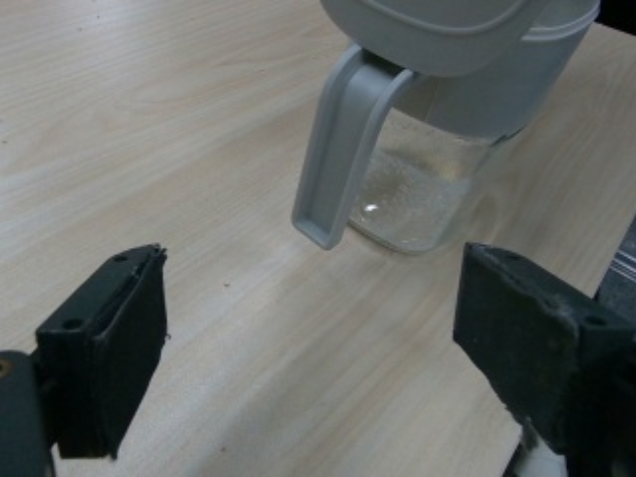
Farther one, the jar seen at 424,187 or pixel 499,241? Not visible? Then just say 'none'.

It would be pixel 499,241.

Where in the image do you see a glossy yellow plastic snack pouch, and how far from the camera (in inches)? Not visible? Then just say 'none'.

none

